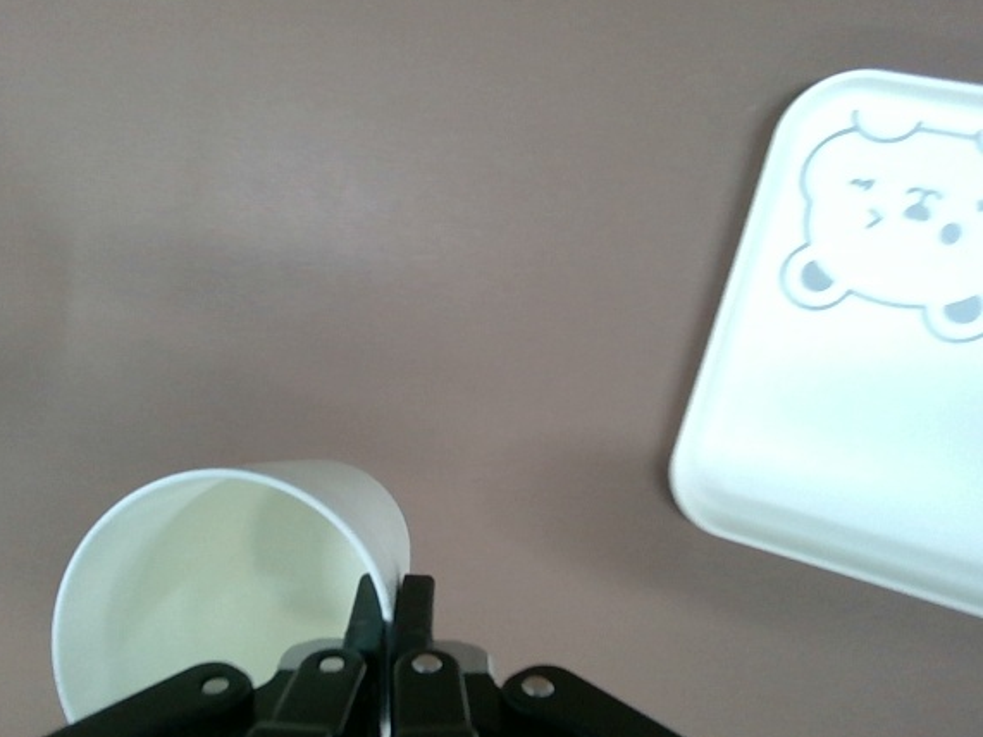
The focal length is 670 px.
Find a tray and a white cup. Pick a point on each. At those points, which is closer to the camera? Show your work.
Tray: at (828, 453), depth ~ 31.9 cm
White cup: at (216, 565), depth ~ 19.0 cm
Comparison: 19.0 < 31.9
Closer to the camera: white cup
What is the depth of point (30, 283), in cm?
43.4
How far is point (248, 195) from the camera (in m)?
0.38
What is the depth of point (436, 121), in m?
0.35
